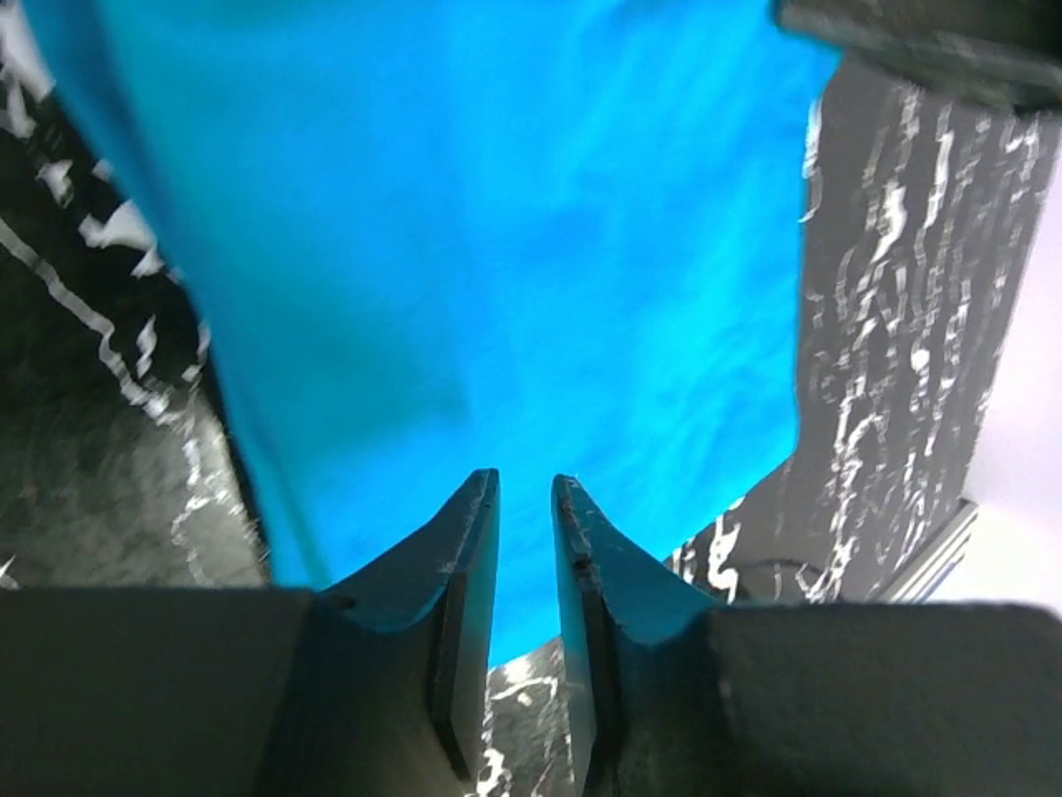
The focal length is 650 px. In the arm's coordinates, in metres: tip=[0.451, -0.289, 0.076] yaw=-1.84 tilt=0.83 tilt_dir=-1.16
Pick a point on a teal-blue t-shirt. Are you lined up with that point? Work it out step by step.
Teal-blue t-shirt: pixel (473, 233)
Going straight down, the gripper lands at: (437, 435)
Gap right in the image ≈ 0.013 m
Gap up in the image ≈ 0.052 m
Image right, in the arm's axes = (cos(yaw), sin(yaw)) = (cos(-1.84), sin(-1.84)) = (-0.266, -0.964)
Image up, in the arm's axes = (-sin(yaw), cos(yaw)) = (0.964, -0.266)
Move = gap right * image right + gap up * image up = 0.013 * (-0.266, -0.964) + 0.052 * (0.964, -0.266) = (0.047, -0.026) m
Goal = tip + move = (0.451, -0.289) + (0.047, -0.026) = (0.498, -0.315) m
Length of the move = sqrt(0.047^2 + (-0.026)^2) = 0.054 m
Lined up (within 0.02 m)? 0.054 >= 0.02, so no
